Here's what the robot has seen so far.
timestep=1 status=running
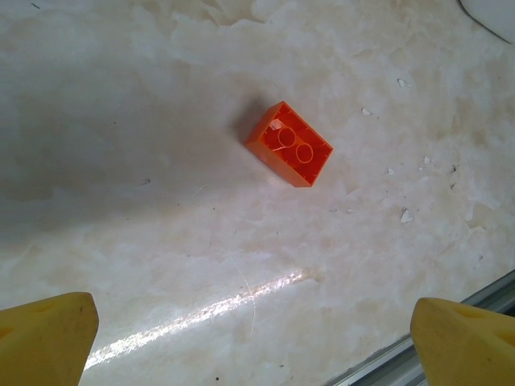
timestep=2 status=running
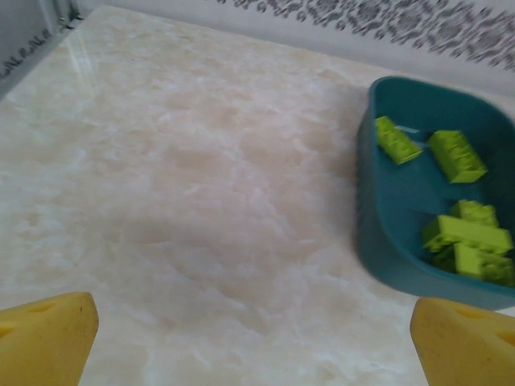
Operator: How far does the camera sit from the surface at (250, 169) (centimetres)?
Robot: 33.1
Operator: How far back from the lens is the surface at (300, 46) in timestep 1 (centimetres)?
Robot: 22.7
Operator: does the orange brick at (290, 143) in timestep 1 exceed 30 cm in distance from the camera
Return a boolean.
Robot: False
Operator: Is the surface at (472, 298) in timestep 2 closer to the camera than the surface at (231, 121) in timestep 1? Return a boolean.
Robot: False
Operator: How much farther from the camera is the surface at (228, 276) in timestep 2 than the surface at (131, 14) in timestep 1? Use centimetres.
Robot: 8.3
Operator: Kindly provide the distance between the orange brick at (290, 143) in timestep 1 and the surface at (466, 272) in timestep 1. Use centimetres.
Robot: 24.6
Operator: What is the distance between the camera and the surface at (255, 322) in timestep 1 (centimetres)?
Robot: 21.2
